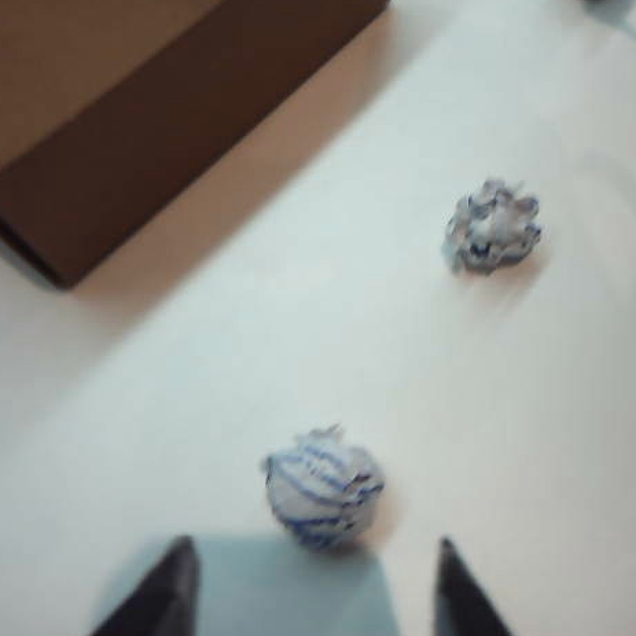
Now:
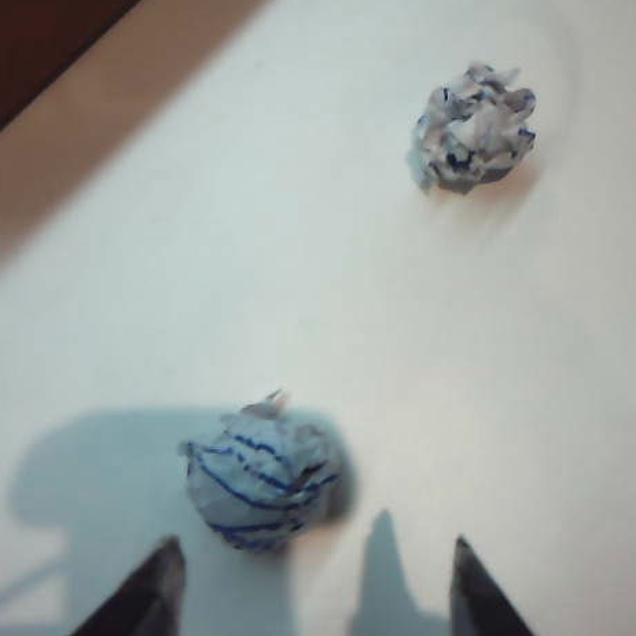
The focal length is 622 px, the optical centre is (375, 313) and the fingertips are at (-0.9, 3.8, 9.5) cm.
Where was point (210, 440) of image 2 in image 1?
[285, 452]
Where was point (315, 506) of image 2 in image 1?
[365, 509]
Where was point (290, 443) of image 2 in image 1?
[346, 455]
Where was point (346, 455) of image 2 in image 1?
[390, 480]
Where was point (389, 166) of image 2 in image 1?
[426, 256]
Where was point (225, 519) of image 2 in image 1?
[295, 514]
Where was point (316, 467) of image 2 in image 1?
[366, 476]
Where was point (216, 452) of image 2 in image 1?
[290, 460]
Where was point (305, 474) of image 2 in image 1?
[357, 480]
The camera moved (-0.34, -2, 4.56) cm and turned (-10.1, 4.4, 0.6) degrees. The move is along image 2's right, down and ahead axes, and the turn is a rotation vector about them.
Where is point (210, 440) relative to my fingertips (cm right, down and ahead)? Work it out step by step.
Match in image 1: (285, 452)
Lens distortion: small
Without the rotation = (285, 452) rotated by (10.1, -4.4, -0.6) degrees = (239, 342)
Shift in y = 342 − 440 = -98 px
Pixels from centre = 342 − 313 = 29 px
Depth = (focal length × move down − pixels from centre × move ahead) ÷ shift = (622 × (-2) − 29 × 4.56) ÷ (-98) = (-1244 − 132.24) ÷ (-98) = -1376.24 ÷ (-98) = 14.0 cm
Right of the camera = (x − centre x) × depth ÷ focal length = (210 − 375) × 14.0 ÷ 622 = -3.7 cm
Down from the camera = (y − centre y) × depth ÷ focal length = (440 − 313) × 14.0 ÷ 622 = 2.9 cm
From the fingertips = (right, down, depth) − fingertips = (-3.7, 2.9, 14.0) − (-0.9, 3.8, 9.5) = (-2.8, -0.9, 4.5) cm
Would the fingertips close on that exact spot? no
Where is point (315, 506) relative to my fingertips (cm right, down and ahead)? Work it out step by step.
Match in image 1: (365, 509)
Lens distortion: small
Without the rotation = (365, 509) rotated by (10.1, -4.4, -0.6) degrees = (320, 394)
Shift in y = 394 − 506 = -112 px
Pixels from centre = 394 − 313 = 81 px
Depth = (focal length × move down − pixels from centre × move ahead) ÷ shift = (622 × (-2) − 81 × 4.56) ÷ (-112) = (-1244 − 369.36) ÷ (-112) = -1613.36 ÷ (-112) = 14.4 cm
Right of the camera = (x − centre x) × depth ÷ focal length = (315 − 375) × 14.4 ÷ 622 = -1.4 cm
Down from the camera = (y − centre y) × depth ÷ focal length = (506 − 313) × 14.4 ÷ 622 = 4.5 cm
From the fingertips = (right, down, depth) − fingertips = (-1.4, 4.5, 14.4) − (-0.9, 3.8, 9.5) = (-0.5, 0.7, 4.9) cm
Would the fingertips close on that exact spot? no
